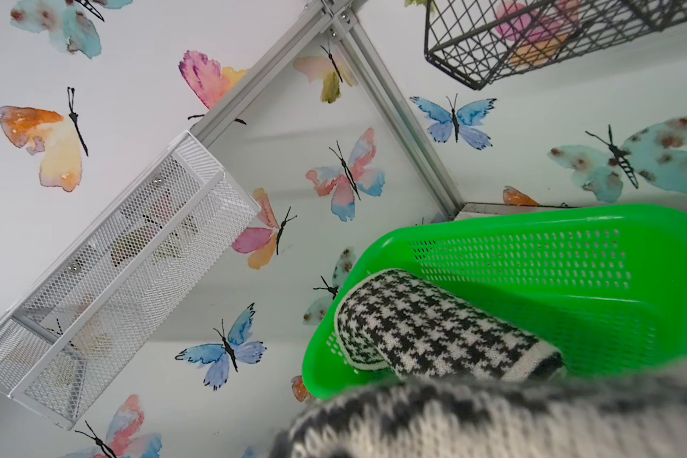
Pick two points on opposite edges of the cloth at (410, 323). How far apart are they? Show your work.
Physical size ≈ 23.1 cm
Endpoints: (335, 312), (550, 344)
Apparent size = √((550 − 335)² + (344 − 312)²) = 217 px
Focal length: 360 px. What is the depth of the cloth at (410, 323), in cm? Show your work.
Distance from the camera = focal length × physical size ÷ apparent size = 360 × 23.1 ÷ 217 = 38.3 cm
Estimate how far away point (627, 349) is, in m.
0.334
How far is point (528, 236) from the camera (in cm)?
39.9
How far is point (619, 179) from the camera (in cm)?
43.4
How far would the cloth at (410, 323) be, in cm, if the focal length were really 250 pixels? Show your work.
Distance from the camera = focal length × physical size ÷ apparent size = 250 × 23.1 ÷ 217 = 26.6 cm
